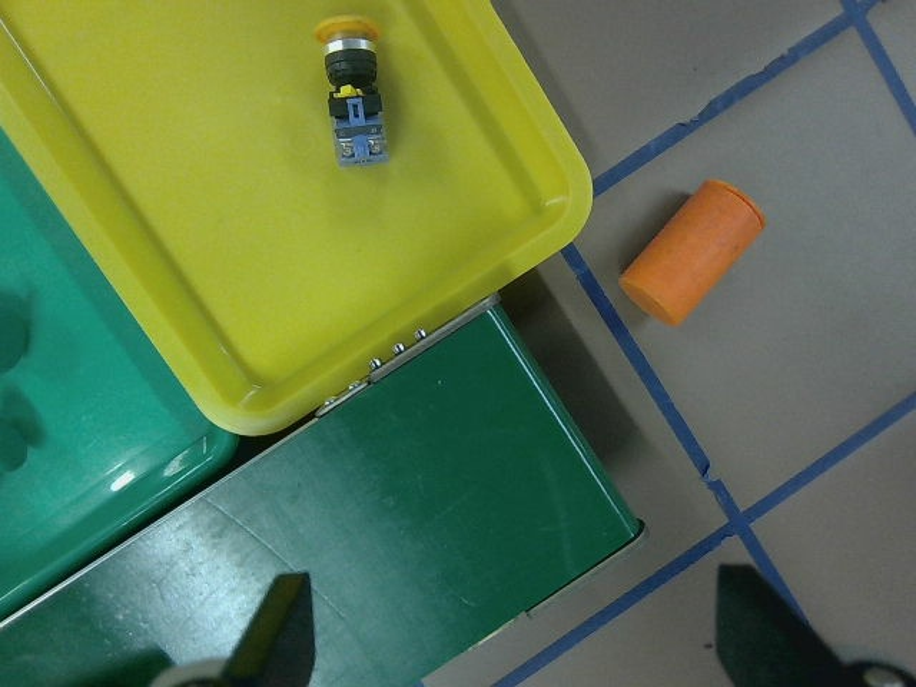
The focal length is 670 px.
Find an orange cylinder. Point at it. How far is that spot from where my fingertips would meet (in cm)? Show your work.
Where the fingertips would meet: pixel (509, 583), depth: about 16.0 cm
Orange cylinder: pixel (713, 228), depth: about 38.6 cm
Forward = object depth - fingertip depth = 38.6 - 16.0 = 22.6 cm
Right of the fingertips: about 13.5 cm
Down from the fingertips: about -12.5 cm
Straight-line distance = sqrt(forward^2 + right^2 + down^2) = sqrt(22.6^2 + 13.5^2 + (-12.5)^2) = 29.1 cm
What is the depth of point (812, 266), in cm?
43.7
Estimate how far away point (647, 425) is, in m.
0.43
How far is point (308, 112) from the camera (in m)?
0.40
